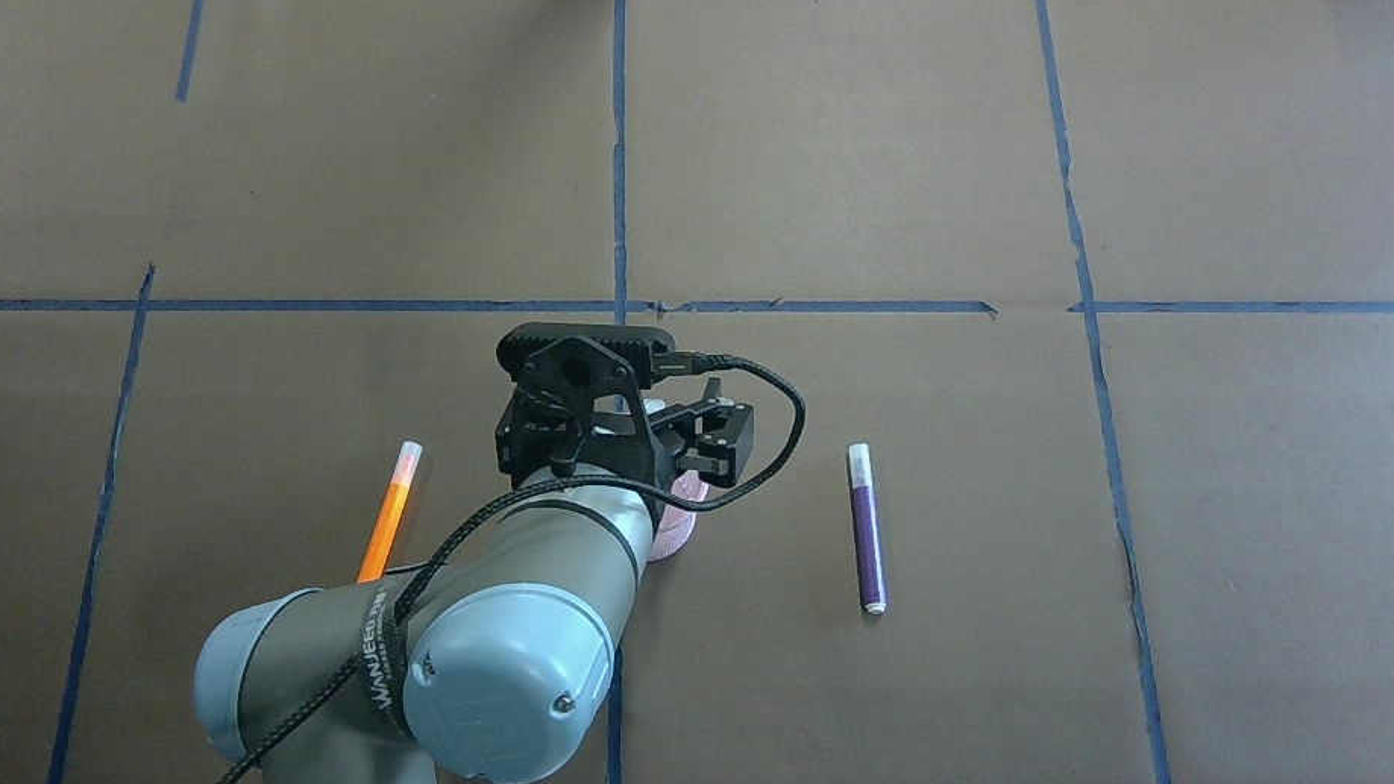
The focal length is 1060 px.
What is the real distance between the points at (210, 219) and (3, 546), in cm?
31.6
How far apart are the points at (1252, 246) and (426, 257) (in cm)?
71.9
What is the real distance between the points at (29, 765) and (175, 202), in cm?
47.3
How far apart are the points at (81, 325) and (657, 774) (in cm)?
59.9
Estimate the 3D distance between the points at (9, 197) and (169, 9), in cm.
23.2
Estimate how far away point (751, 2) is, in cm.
101.7
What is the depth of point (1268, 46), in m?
0.994
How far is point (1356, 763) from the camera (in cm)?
77.3
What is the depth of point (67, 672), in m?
0.787
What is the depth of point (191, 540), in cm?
82.2
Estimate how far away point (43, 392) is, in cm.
86.2
